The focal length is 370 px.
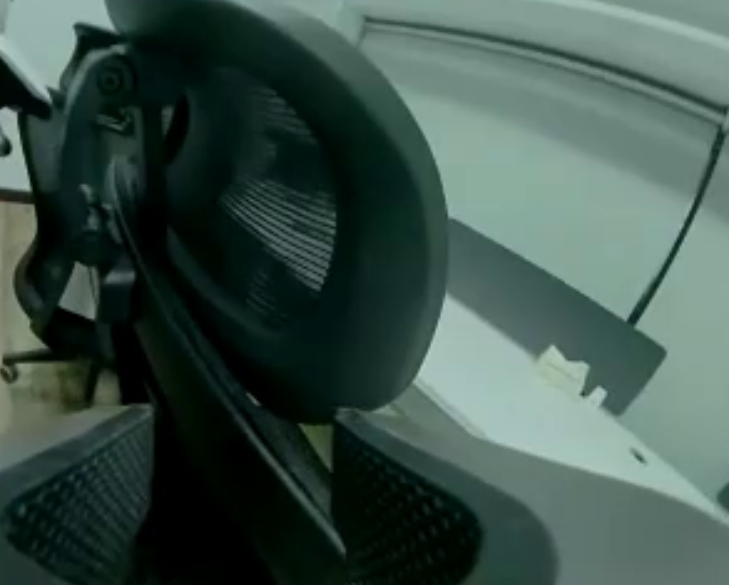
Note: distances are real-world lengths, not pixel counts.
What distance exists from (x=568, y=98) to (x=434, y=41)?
0.716 meters

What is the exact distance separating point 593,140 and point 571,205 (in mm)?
253

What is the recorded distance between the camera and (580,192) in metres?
1.369

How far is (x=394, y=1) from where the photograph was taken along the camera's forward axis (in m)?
1.542

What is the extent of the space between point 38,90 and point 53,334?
81.8 cm

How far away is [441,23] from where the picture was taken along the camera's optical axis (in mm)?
1553

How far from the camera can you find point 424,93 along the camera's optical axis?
5.621ft

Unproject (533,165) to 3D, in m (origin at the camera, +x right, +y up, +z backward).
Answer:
(0.687, 0.476, -1.461)

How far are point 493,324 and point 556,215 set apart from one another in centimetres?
48.5

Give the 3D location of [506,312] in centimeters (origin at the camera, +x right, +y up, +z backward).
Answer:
(49.2, -7.4, -135.0)

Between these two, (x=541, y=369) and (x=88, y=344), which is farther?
(x=541, y=369)

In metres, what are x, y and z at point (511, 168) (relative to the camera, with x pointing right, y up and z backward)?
(0.616, 0.485, -1.517)

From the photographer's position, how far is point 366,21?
6.051ft

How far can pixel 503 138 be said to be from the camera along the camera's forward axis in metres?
1.523

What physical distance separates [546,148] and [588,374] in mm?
849

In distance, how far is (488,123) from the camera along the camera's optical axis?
61.14 inches

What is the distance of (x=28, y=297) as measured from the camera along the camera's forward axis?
75.6 cm

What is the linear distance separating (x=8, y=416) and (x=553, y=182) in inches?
82.21

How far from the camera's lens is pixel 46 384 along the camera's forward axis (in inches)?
39.76
